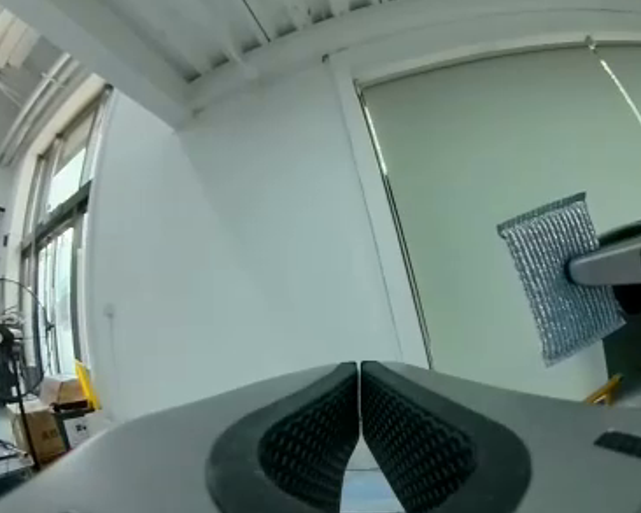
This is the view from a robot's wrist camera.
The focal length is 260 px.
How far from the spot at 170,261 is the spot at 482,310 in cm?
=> I'd say 172 centimetres.
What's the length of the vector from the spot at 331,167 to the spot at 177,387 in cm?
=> 150 centimetres
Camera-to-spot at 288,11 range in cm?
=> Estimated at 117 centimetres.
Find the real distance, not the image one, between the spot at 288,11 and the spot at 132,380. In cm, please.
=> Straight line: 248 centimetres.
